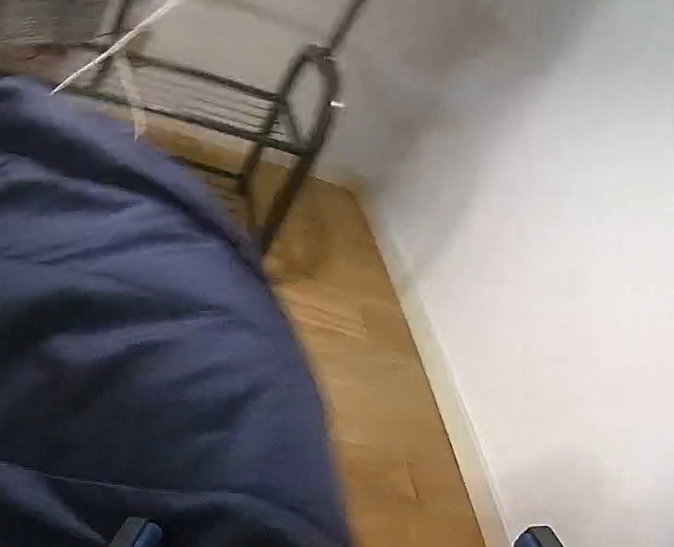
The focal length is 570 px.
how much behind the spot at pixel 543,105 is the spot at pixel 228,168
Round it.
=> The spot at pixel 228,168 is 8 inches farther back.
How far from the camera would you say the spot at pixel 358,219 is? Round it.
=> It's 52 inches away.
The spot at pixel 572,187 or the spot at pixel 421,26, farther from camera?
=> My answer is the spot at pixel 421,26.
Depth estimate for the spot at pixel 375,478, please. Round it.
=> That's 31 inches.
